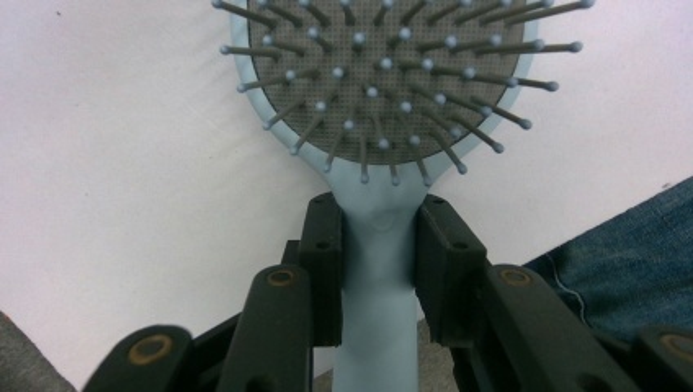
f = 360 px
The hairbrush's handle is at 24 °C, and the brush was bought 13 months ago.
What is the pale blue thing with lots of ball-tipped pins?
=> A paddle hairbrush
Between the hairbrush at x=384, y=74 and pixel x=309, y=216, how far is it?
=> Looks like 0.04 metres.
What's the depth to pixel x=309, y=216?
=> It's about 0.09 metres away.
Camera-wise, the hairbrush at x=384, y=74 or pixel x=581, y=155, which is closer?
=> The hairbrush at x=384, y=74 sits closer.
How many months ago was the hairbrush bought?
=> The hairbrush was bought 13 months ago.
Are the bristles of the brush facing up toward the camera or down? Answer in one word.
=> Up
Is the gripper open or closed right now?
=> The gripper is closed around the handle of the brush.
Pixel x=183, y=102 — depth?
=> Pixel x=183, y=102 sits about 0.10 metres away.
